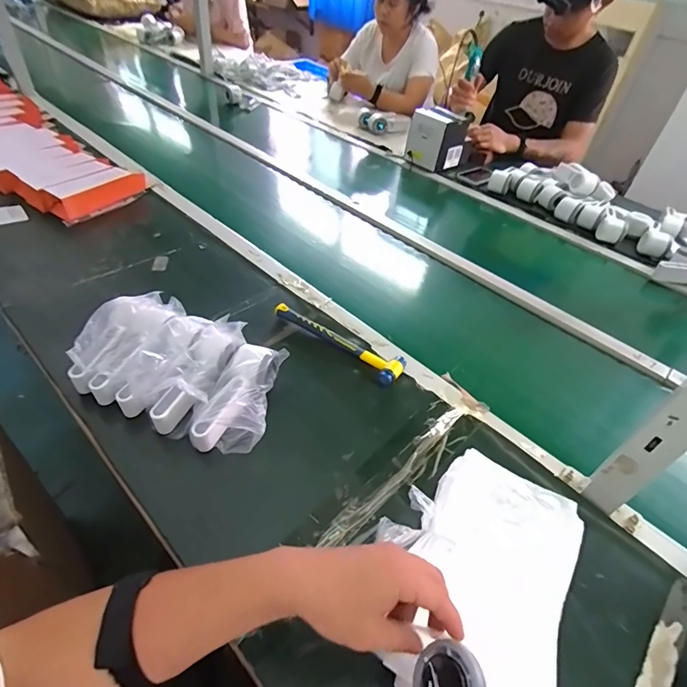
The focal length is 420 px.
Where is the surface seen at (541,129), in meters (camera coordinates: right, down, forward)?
(0.680, -0.733, 1.455)

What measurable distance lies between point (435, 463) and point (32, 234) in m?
0.926

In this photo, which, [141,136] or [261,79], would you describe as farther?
[261,79]

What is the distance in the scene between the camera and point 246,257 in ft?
2.844

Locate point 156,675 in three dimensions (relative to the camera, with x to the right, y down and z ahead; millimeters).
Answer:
(-138, 244, 312)

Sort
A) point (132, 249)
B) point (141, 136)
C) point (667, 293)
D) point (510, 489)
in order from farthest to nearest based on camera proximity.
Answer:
point (141, 136) > point (667, 293) > point (132, 249) > point (510, 489)

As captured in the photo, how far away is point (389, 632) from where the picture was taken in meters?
0.315

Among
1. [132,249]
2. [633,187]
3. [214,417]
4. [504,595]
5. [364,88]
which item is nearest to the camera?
[504,595]

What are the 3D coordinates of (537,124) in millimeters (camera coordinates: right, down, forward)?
(659, -744, 1443)

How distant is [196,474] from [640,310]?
1.064 meters

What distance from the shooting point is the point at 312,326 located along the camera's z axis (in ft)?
2.363

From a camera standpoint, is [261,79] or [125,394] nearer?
[125,394]

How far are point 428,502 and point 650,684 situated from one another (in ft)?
0.872

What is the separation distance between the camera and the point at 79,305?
75.9cm

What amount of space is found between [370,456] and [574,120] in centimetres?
143.7

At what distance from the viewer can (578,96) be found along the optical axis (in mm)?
1380

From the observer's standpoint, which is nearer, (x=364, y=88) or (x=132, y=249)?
(x=132, y=249)

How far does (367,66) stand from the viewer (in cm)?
180.6

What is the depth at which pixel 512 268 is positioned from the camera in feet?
5.856

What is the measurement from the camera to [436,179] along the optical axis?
4.315 feet

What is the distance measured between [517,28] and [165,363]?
1600mm

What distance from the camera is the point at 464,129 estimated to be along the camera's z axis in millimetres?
1292

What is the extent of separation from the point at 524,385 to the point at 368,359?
0.263 meters
